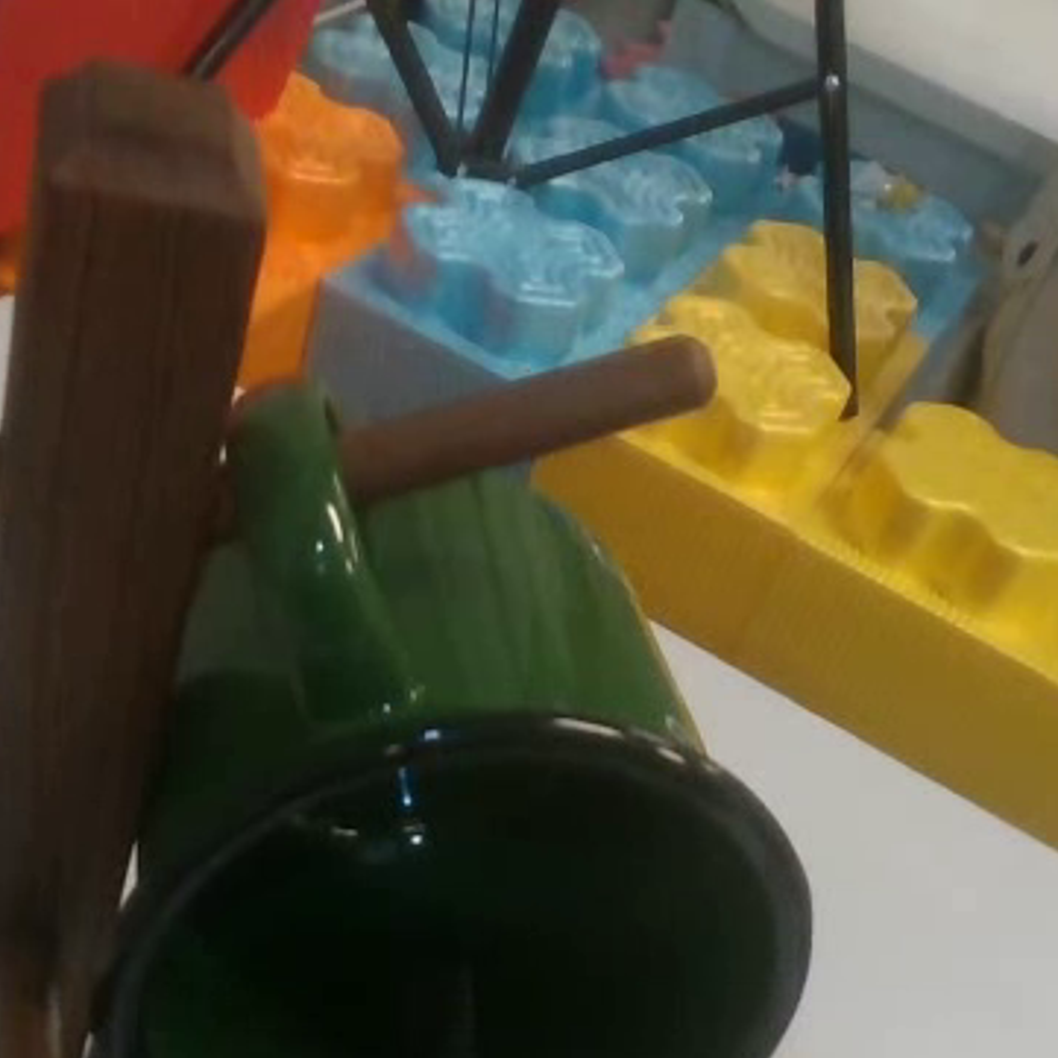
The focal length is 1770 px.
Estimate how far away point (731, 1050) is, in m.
0.24
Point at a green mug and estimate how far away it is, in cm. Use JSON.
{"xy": [435, 766], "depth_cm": 20.0}
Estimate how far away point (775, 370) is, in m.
0.98
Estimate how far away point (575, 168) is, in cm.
106.0
